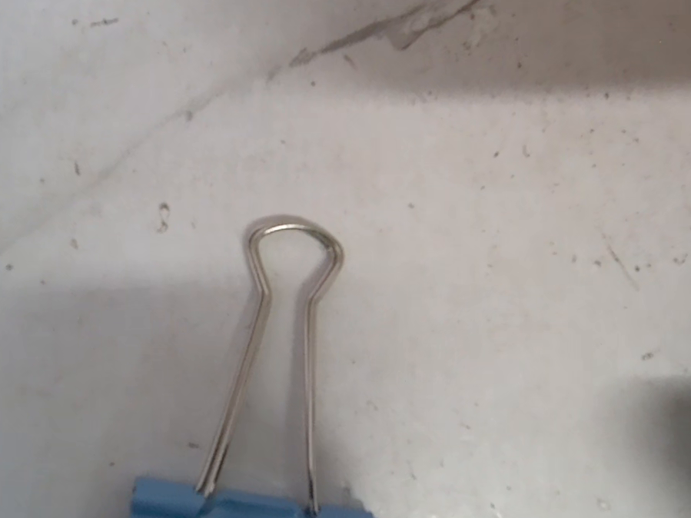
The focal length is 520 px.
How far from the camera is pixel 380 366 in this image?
0.116m

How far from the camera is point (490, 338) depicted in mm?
125

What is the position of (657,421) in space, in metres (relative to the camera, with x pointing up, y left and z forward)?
(-0.036, -0.070, 0.135)

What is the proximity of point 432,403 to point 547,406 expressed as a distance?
1.08 inches

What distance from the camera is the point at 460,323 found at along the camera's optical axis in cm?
12.3

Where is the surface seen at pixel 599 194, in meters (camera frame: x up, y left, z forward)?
(0.013, -0.056, 0.136)

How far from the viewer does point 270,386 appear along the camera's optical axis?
108mm

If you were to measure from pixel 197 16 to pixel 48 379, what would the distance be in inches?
3.09

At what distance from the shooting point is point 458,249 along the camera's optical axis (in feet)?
0.407

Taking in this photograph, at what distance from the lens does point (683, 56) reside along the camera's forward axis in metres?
0.145

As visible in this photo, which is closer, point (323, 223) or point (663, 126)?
point (323, 223)

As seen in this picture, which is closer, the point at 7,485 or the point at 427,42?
the point at 7,485

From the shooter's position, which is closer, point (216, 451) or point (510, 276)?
point (216, 451)

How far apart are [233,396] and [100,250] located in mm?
40

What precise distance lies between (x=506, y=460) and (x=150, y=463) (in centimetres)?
7.9

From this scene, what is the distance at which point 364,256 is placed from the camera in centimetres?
11.7

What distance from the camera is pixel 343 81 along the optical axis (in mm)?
119

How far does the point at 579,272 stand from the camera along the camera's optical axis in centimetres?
13.3

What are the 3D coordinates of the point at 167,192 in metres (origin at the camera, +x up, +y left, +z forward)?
(0.013, 0.038, 0.105)

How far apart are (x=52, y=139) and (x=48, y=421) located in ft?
0.179

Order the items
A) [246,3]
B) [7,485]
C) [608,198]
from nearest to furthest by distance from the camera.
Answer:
1. [7,485]
2. [246,3]
3. [608,198]

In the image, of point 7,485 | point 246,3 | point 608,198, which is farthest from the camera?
point 608,198

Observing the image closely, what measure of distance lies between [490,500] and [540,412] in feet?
0.072
